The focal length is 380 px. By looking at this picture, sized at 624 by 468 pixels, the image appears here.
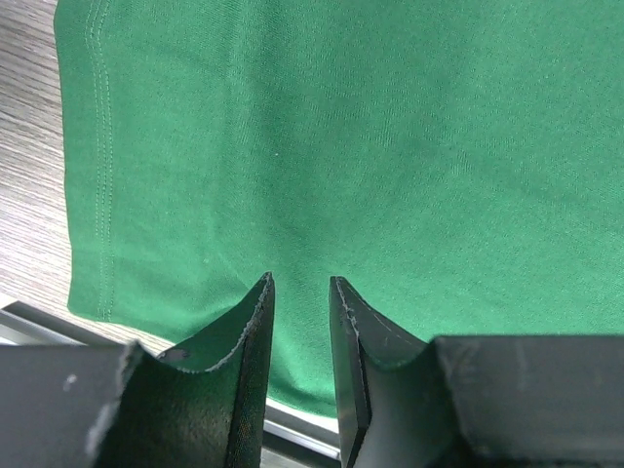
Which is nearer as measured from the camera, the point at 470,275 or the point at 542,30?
the point at 542,30

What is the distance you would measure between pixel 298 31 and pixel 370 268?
10.4 cm

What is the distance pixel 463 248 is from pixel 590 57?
0.082 metres

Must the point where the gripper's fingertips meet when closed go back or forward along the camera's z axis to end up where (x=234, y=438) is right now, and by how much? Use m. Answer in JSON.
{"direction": "back", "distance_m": 0.084}

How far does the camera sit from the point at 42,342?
0.859 feet

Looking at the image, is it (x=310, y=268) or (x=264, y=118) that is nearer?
(x=264, y=118)

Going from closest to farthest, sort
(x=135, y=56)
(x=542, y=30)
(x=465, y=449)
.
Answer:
(x=465, y=449), (x=542, y=30), (x=135, y=56)

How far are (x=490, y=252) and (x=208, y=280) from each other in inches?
5.40

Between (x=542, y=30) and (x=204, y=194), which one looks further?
(x=204, y=194)

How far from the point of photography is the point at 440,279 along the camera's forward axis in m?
0.175

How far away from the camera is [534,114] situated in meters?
0.141

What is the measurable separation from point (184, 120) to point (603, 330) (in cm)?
20.8

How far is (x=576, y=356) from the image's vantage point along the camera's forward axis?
34mm

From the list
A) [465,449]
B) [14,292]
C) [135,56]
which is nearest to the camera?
[465,449]

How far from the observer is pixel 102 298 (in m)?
0.217

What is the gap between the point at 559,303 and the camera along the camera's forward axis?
0.553 ft

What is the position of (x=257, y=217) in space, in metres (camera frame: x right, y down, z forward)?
(-0.026, -0.009, 0.180)

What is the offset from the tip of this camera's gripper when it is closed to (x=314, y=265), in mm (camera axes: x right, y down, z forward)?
(4, -4, 35)

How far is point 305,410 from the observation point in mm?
211

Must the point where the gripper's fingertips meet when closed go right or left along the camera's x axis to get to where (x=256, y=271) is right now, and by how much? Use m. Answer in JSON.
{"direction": "left", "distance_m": 0.025}

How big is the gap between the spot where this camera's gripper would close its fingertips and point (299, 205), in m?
0.040

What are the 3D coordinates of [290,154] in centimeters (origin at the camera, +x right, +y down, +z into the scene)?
(-1.0, -3.5, 16.5)

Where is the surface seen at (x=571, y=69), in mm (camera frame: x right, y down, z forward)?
(91, -59, 133)

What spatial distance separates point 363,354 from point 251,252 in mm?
119

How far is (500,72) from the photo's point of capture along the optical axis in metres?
0.138

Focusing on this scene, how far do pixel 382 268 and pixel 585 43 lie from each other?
0.113 metres

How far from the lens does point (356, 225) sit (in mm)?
172
